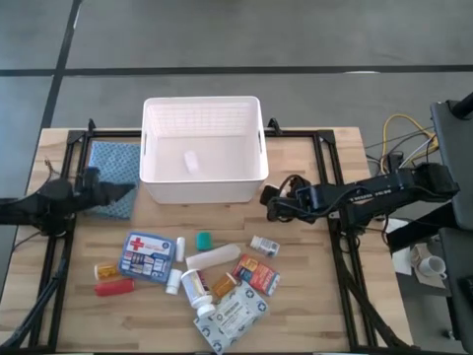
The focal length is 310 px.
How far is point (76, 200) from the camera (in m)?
0.833
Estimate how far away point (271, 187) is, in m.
0.928
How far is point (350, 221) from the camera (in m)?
0.890
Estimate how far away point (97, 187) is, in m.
0.779
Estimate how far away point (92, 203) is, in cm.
84.4
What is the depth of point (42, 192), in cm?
76.3
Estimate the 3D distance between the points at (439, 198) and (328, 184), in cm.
22.6
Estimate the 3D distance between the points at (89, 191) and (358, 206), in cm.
74.9
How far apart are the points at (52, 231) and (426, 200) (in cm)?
96.3
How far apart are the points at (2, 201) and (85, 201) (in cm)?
20.6
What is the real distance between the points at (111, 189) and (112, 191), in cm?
0.6
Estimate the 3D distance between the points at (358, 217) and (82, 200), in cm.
76.2
